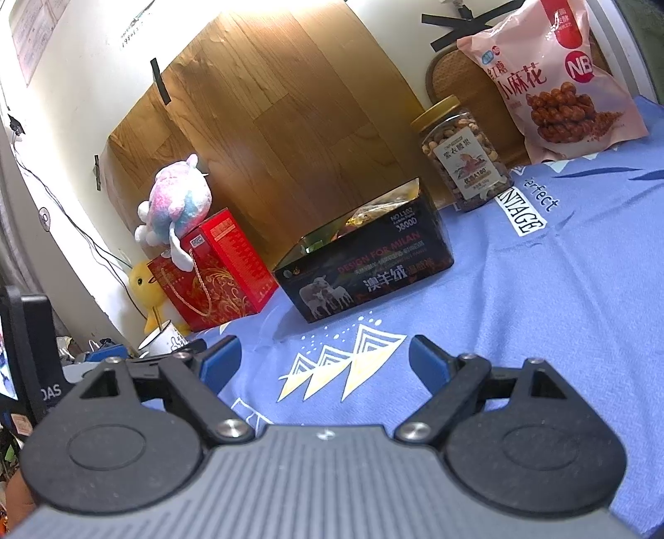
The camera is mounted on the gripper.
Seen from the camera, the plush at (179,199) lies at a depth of 48.2 cm.
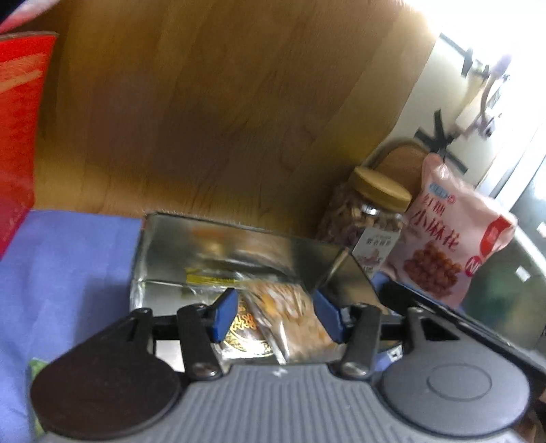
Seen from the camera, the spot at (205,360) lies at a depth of 6.4 cm.
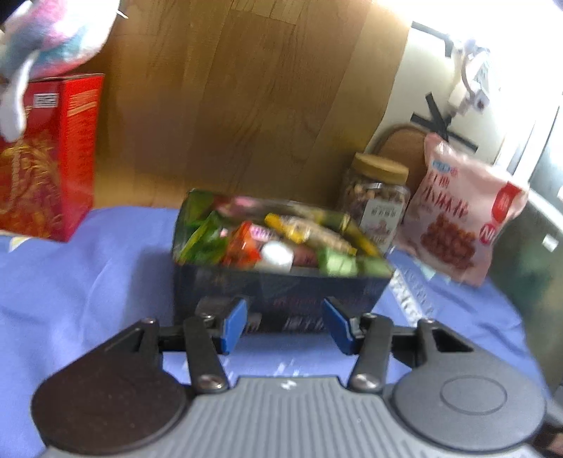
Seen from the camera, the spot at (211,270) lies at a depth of 17.7 cm.
